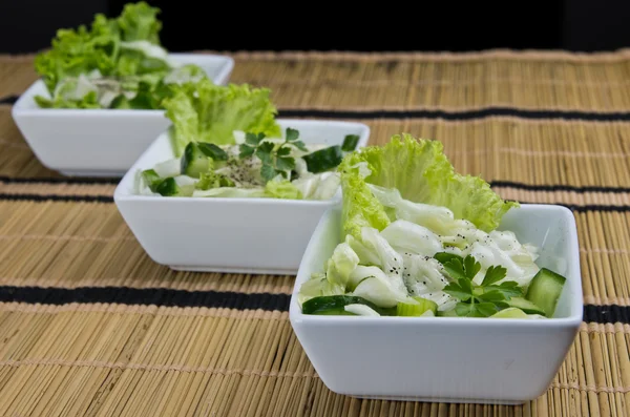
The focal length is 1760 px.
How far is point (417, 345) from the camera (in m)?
0.683
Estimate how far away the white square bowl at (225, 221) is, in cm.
81.1
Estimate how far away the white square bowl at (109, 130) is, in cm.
94.2
